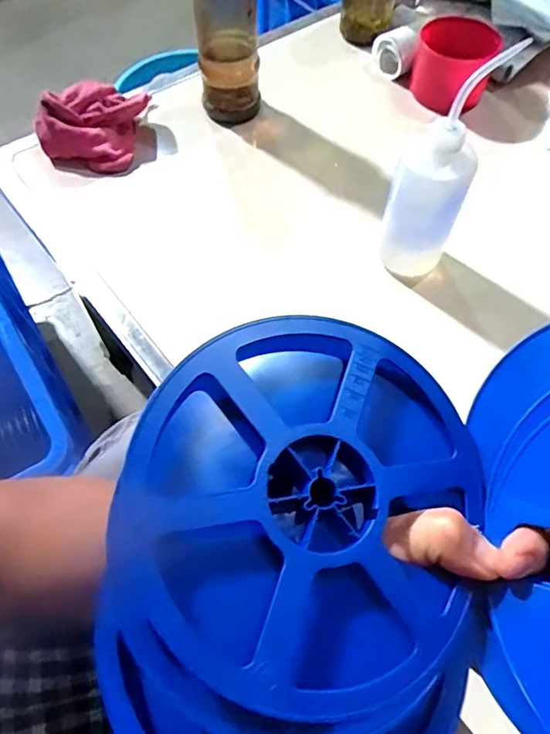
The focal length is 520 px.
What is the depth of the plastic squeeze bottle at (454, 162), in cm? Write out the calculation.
Edges: (505, 50), (406, 282)
Actual size ~ 23.8 cm
Apparent size = sqrt((505 - 406)**2 + (282 - 50)**2) = 252 px
Distance from the camera = focal length * actual size / apparent size = 520 * 23.8 / 252 = 49.1 cm
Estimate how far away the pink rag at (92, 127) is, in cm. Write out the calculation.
Edges: (35, 115), (136, 139)
Actual size ~ 13.1 cm
Apparent size = sqrt((136 - 35)**2 + (139 - 115)**2) = 104 px
Distance from the camera = focal length * actual size / apparent size = 520 * 13.1 / 104 = 65.5 cm
